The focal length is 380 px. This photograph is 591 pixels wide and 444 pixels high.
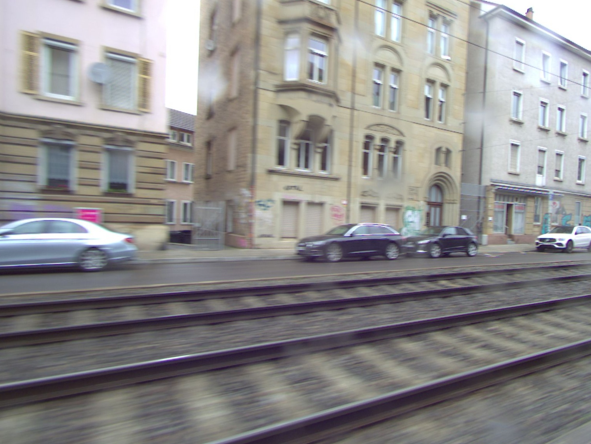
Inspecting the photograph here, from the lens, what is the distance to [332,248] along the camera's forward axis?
14.4 m

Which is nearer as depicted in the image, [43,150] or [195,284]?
[195,284]

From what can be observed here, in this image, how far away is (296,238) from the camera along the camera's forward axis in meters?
14.8

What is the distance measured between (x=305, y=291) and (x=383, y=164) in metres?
14.5

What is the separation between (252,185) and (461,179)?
1662 cm

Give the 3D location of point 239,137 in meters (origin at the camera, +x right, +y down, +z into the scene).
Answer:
(-2.61, -3.82, 18.23)

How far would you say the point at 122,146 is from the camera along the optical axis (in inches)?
583

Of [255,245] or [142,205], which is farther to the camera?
[255,245]

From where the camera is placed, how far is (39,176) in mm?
13750

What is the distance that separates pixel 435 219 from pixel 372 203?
5.34 m

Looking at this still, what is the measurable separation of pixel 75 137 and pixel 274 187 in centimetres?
775

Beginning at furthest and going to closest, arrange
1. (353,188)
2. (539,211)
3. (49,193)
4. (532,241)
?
(539,211), (532,241), (353,188), (49,193)

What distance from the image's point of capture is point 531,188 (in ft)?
87.8

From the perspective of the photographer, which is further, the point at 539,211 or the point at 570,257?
the point at 539,211

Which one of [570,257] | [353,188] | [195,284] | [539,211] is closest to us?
[195,284]

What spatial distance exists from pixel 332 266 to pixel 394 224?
37.6 feet

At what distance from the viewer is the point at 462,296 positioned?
7.15 m

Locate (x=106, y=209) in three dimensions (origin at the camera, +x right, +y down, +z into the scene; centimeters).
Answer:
(-692, -44, 1447)

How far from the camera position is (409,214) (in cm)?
2144

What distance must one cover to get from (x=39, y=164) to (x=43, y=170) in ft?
0.75

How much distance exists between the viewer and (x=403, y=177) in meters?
21.1

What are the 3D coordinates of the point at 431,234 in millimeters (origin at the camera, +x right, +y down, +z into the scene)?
(6216, 558, 17054)

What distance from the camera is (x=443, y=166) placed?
73.8 ft
